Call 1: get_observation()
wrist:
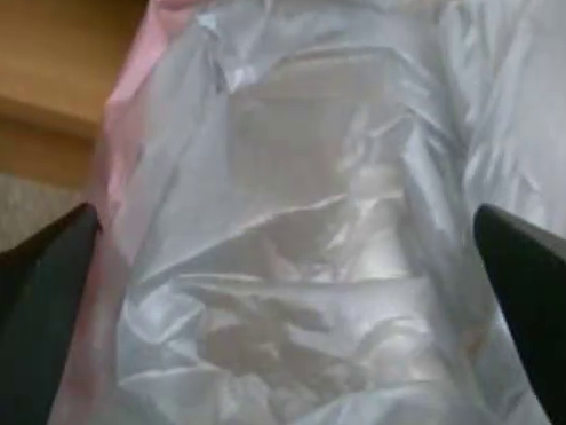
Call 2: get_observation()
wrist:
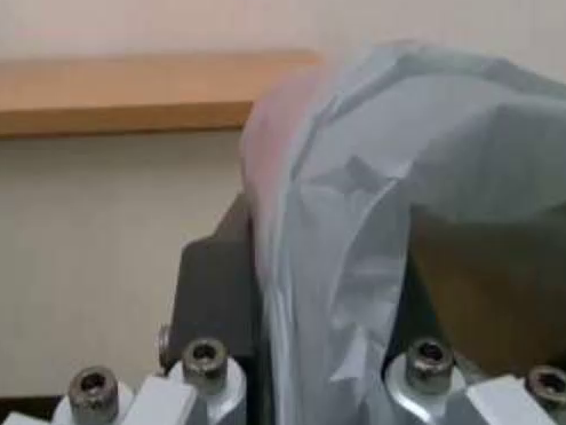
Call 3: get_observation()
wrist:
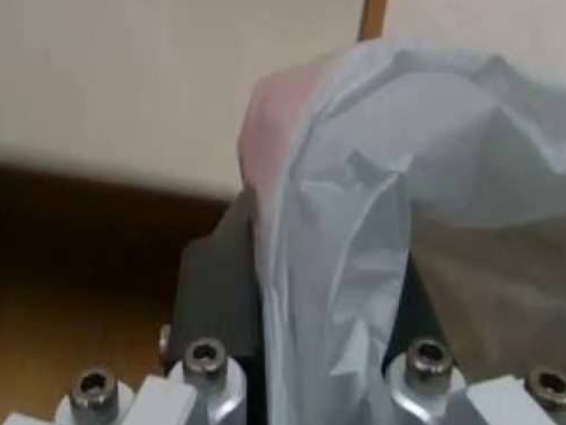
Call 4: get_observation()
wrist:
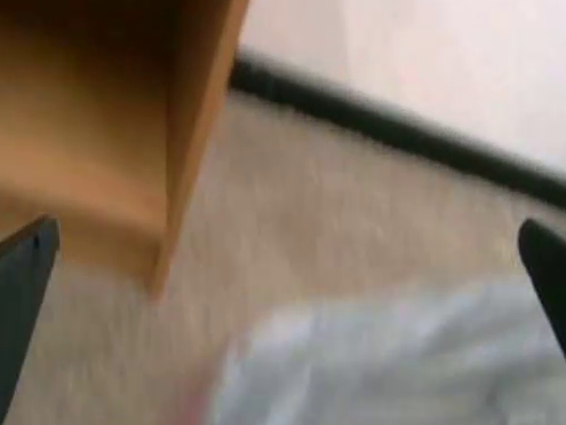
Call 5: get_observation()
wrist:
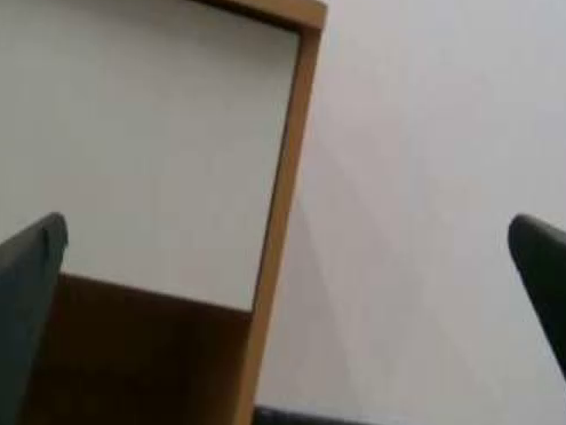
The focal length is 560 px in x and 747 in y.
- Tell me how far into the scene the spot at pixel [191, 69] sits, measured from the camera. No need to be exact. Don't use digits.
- Three hundred forty-three millimetres.
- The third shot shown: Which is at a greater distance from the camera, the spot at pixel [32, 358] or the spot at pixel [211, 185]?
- The spot at pixel [32, 358].
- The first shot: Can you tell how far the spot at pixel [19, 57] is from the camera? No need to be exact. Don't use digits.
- Three hundred eighty-eight millimetres.
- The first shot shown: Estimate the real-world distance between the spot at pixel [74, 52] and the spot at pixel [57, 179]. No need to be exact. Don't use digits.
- Seventy-five millimetres.
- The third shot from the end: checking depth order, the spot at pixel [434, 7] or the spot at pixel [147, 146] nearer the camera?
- The spot at pixel [147, 146].
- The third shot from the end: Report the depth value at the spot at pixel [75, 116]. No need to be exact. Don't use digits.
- Three hundred sixty-one millimetres.
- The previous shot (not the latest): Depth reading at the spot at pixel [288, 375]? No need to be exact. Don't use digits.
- Five hundred twenty-seven millimetres.
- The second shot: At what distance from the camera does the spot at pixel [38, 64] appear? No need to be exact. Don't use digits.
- Six hundred ten millimetres.
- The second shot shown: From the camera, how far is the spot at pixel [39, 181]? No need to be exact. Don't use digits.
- Three hundred fifty-eight millimetres.
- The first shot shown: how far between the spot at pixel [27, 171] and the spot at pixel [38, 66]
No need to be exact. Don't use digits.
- Sixty-three millimetres.
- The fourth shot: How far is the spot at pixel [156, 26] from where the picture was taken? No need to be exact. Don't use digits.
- Six hundred fifty millimetres.
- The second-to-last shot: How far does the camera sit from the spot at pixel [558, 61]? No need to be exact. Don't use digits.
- Eight hundred sixty-eight millimetres.
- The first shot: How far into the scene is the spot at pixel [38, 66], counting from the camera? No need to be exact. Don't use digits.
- Three hundred ninety-three millimetres.
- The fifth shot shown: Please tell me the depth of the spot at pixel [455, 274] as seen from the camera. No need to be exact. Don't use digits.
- Eight hundred eight millimetres.
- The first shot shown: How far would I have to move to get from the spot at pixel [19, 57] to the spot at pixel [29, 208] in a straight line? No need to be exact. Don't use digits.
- Eighty-four millimetres.
